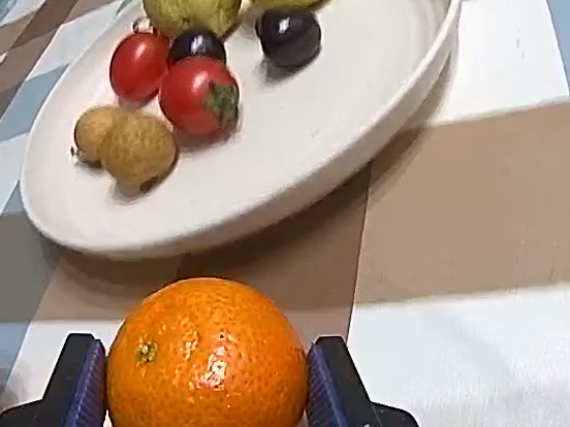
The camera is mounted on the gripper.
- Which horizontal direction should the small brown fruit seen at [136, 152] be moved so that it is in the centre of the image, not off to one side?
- Right
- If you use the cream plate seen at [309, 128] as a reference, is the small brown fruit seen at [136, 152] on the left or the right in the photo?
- Left
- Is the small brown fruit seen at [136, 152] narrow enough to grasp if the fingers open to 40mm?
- Yes
